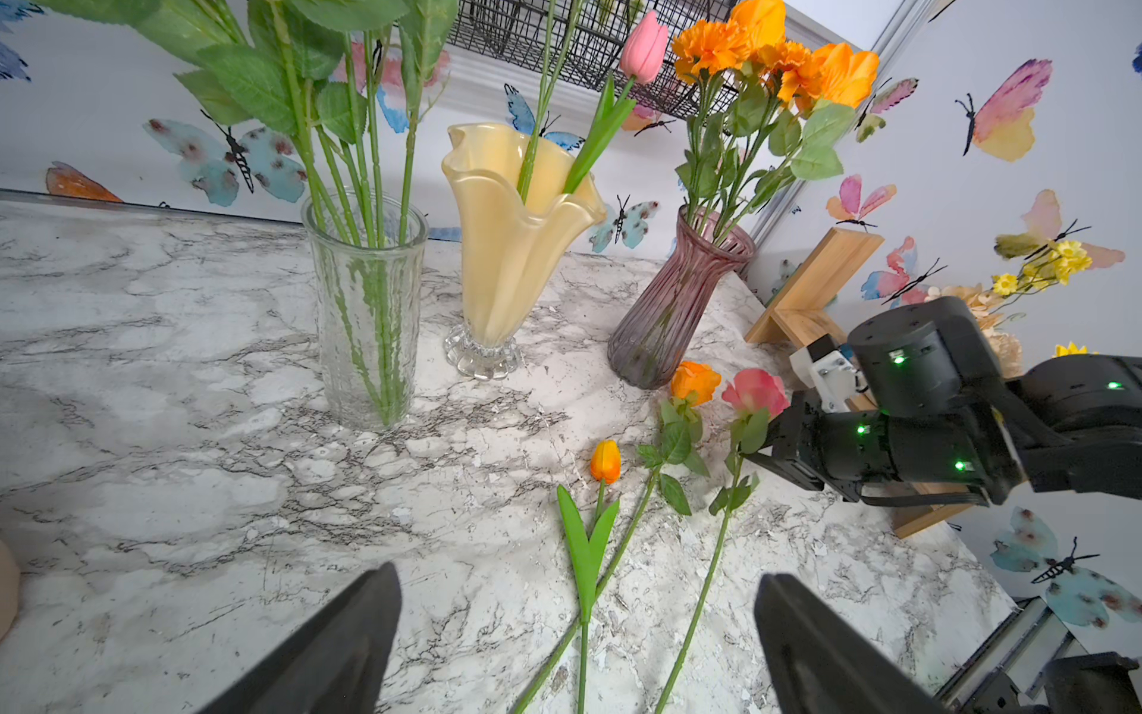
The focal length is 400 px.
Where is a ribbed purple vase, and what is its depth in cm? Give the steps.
Location: (648, 343)
Opposite edges: (634, 384), (711, 242)
Apparent span = √((711 − 634)² + (384 − 242)²) = 162 px
Actual span ≈ 20.2 cm
Depth = focal length × actual span ÷ apparent span = 400 × 20.2 ÷ 162 = 49.9 cm
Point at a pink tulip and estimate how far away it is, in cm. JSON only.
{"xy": [644, 50], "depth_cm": 32.2}
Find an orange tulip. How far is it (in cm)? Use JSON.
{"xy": [608, 459], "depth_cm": 42.0}
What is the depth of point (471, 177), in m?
0.301
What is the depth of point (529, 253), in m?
0.346
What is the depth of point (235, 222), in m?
0.492
